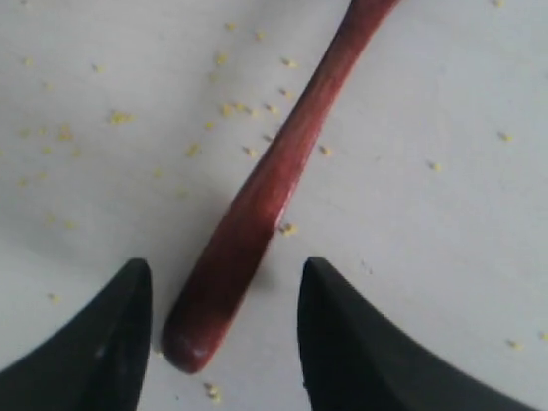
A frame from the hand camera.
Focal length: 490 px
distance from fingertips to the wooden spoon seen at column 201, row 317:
0.014 m
